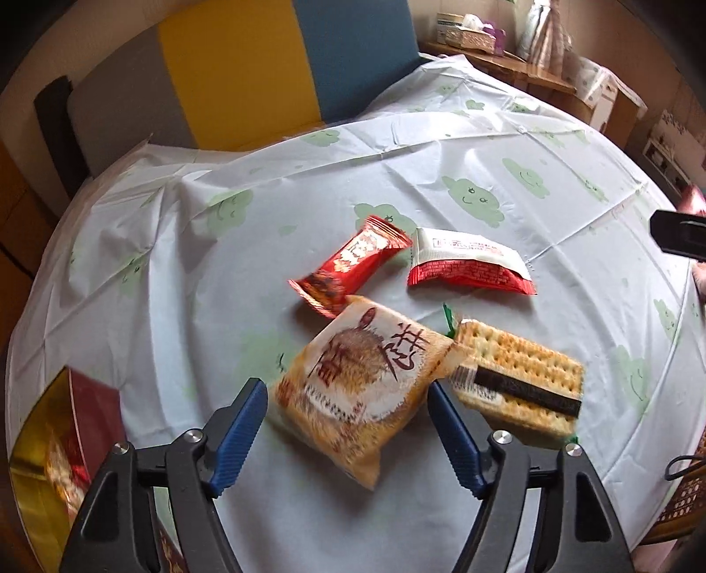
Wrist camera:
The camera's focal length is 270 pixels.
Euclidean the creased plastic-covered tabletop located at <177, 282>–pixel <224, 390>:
4.0 inches.
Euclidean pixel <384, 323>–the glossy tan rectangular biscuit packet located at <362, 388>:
1.2 inches.
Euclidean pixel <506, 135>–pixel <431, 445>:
14.7 inches.
